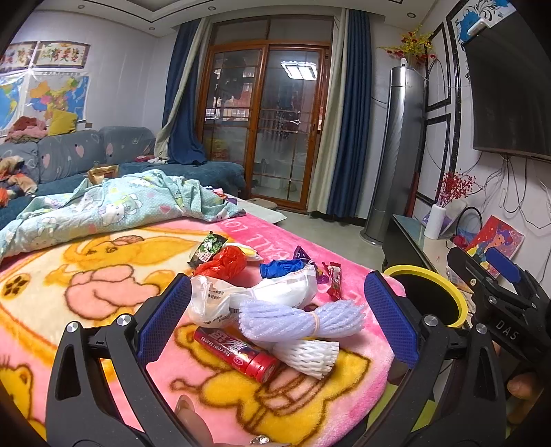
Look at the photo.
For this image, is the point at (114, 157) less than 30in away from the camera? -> no
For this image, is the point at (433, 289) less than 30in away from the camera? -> yes
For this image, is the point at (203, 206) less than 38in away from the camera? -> yes
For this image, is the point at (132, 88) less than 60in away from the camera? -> no
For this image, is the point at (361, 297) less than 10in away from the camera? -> no
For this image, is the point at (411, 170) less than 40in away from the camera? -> no
